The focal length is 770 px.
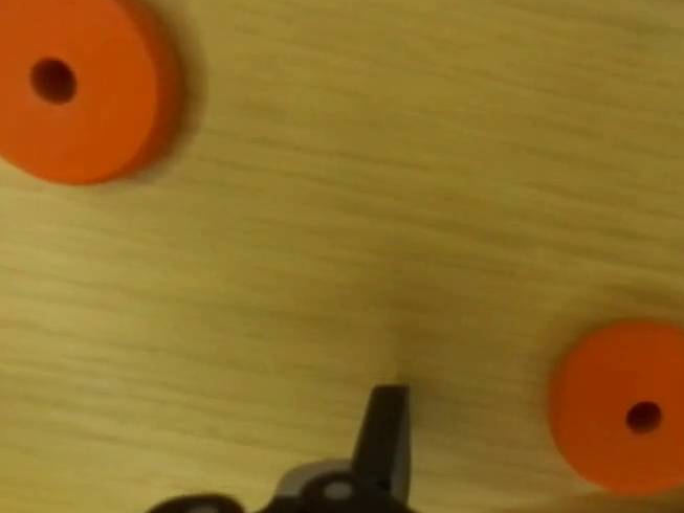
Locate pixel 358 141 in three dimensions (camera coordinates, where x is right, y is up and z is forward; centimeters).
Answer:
(0.4, 2.1, 14.7)

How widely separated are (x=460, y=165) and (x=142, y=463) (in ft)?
0.312

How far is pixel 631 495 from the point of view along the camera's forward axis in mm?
161

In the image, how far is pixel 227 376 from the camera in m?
0.166

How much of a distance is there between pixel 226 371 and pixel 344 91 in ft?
0.206

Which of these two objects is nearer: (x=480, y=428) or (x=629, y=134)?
(x=629, y=134)

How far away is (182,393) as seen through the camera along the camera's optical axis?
0.168m

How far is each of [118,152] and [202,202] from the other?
0.058 feet

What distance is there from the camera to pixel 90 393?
171 mm

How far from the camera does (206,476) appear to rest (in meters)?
0.174

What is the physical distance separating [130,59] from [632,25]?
8.7cm

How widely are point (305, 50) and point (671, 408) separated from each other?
9.9 cm

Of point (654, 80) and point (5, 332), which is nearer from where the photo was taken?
point (654, 80)

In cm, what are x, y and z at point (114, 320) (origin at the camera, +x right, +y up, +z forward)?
(-4.5, -1.3, 16.6)

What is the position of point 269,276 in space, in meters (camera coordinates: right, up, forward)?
(-0.014, -0.004, 0.158)

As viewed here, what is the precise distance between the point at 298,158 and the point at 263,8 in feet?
0.087

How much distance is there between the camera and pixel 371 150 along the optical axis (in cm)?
14.7

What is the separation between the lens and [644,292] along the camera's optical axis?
14.7 cm

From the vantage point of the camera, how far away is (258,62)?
146mm

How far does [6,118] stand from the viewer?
14.6 cm
